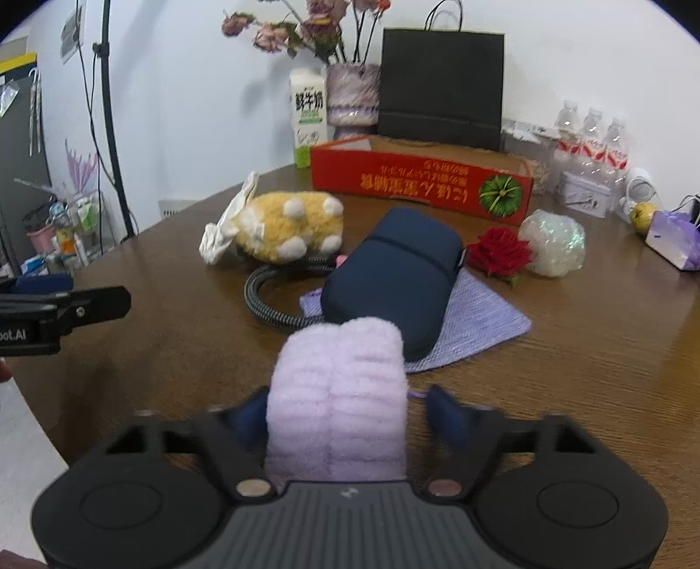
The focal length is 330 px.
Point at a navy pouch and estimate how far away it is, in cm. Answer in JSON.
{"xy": [394, 276], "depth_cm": 19.4}
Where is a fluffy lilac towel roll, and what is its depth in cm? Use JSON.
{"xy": [337, 394], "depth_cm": 11.6}
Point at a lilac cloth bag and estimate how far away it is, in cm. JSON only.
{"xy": [477, 315], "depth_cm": 21.6}
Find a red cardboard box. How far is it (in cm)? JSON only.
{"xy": [420, 184], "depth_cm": 41.1}
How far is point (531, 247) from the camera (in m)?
0.26
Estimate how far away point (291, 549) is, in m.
0.04
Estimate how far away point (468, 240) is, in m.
0.34
